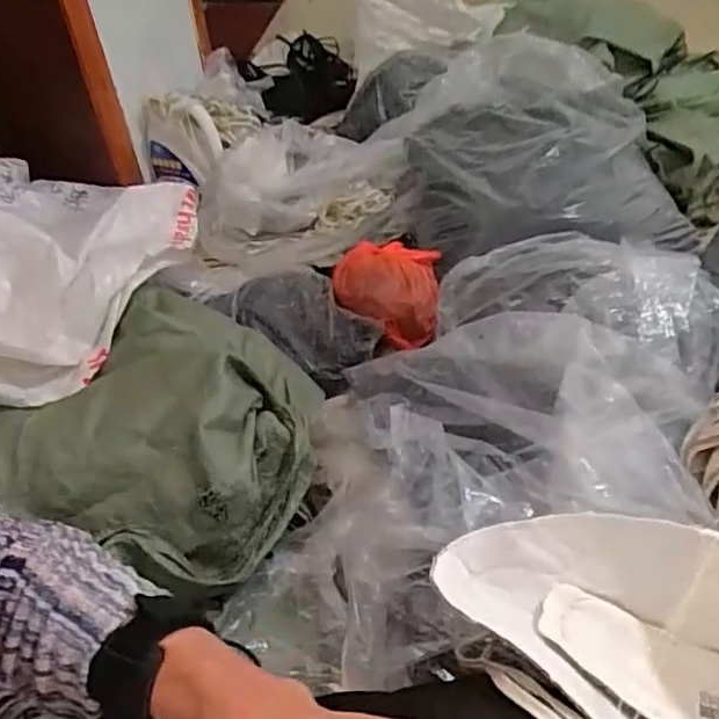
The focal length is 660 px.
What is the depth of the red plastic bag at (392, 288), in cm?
105.3
